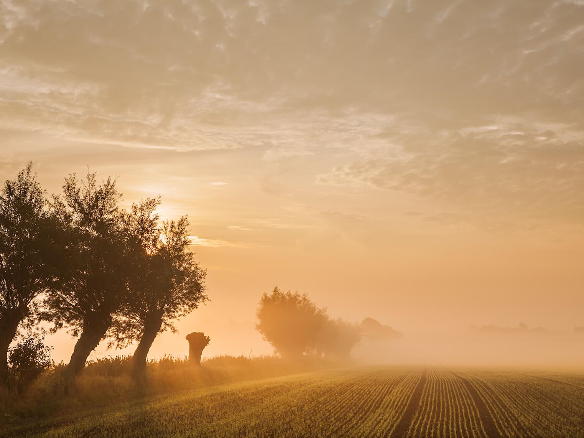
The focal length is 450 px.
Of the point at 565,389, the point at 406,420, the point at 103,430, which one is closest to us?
the point at 103,430

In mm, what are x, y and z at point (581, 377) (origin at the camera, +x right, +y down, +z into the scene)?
(33922, 18672, 53807)

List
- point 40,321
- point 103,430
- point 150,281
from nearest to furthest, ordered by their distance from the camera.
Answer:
point 103,430, point 40,321, point 150,281

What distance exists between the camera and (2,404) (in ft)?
59.0

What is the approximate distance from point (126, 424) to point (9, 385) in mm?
8071

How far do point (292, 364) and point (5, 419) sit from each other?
51989 mm

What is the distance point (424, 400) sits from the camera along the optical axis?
28868 millimetres

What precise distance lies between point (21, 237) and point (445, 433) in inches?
890

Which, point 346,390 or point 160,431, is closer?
point 160,431

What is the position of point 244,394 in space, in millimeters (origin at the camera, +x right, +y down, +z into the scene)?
(-2826, 10446, 26552)

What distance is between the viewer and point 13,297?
23.5 metres

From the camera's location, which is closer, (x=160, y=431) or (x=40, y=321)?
(x=160, y=431)

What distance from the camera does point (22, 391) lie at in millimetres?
20290

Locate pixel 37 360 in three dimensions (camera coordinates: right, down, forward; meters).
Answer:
(-12.36, 6.88, 21.34)

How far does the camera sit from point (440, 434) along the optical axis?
17.3 meters

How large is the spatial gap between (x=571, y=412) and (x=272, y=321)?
5741cm

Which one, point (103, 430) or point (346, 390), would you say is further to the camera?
point (346, 390)

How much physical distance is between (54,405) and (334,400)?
47.7 feet

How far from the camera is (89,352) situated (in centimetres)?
2698

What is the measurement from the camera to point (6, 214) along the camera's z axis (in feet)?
79.2

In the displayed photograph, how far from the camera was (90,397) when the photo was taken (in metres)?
22.7

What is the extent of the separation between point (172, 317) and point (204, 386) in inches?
224

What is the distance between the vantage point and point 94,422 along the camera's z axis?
16.3 metres
